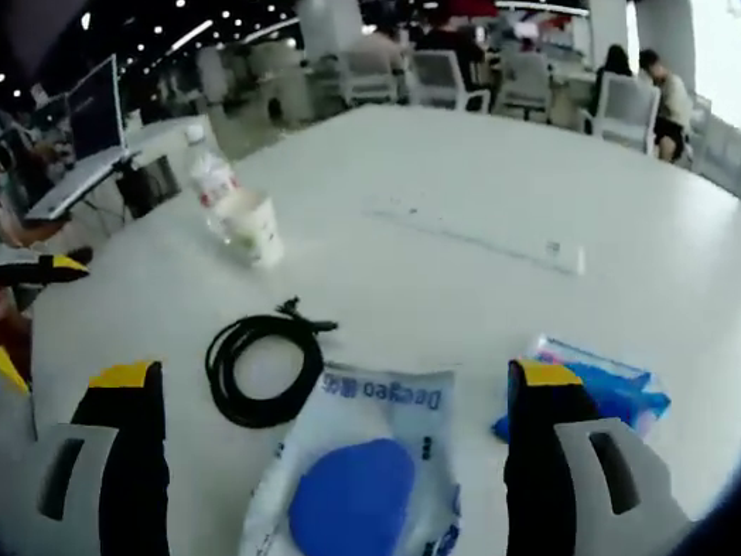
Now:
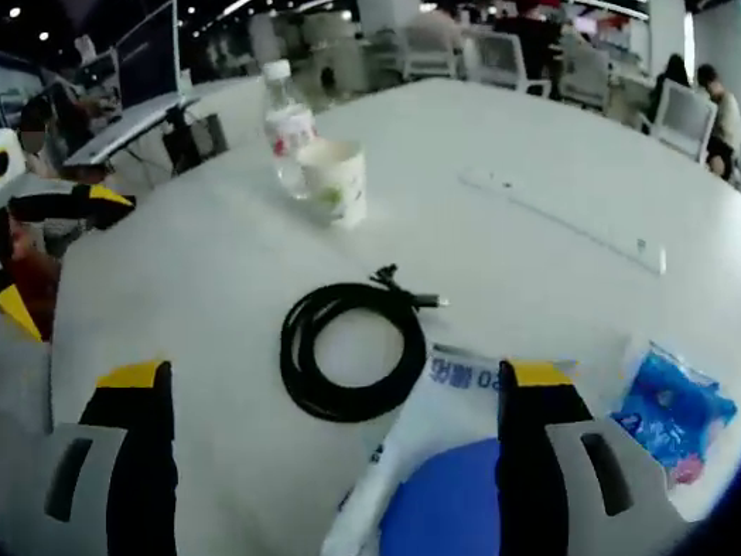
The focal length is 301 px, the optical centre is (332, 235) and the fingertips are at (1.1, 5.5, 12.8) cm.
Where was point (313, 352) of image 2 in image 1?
[233, 372]
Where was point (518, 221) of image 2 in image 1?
[421, 244]
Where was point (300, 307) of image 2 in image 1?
[222, 338]
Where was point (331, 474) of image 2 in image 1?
[245, 469]
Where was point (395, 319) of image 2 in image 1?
[300, 342]
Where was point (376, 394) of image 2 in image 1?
[281, 403]
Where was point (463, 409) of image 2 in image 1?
[352, 415]
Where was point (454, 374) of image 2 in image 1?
[343, 385]
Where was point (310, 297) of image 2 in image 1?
[230, 329]
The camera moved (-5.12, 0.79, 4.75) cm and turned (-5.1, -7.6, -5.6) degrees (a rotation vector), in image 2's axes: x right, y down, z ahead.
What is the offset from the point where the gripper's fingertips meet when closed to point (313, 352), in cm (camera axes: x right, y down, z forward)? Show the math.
In image 1: (233, 372)
Lens distortion: too large to triangulate
Estimated depth ≈ 20.0 cm
Right of the camera ≈ -1.3 cm
Down from the camera ≈ 8.2 cm
Offset = (right, down, depth) - fingertips = (-1.3, 8.2, 20.0) - (1.1, 5.5, 12.8) = (-2.4, 2.7, 7.2) cm
Would the fingertips close on that exact spot? no
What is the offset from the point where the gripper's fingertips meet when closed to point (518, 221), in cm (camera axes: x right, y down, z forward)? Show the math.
In image 1: (421, 244)
Lens distortion: too large to triangulate
Estimated depth ≈ 27.9 cm
Right of the camera ≈ 20.0 cm
Down from the camera ≈ -1.5 cm
Offset = (right, down, depth) - fingertips = (20.0, -1.5, 27.9) - (1.1, 5.5, 12.8) = (18.9, -7.0, 15.1) cm
Would the fingertips close on that exact spot? no
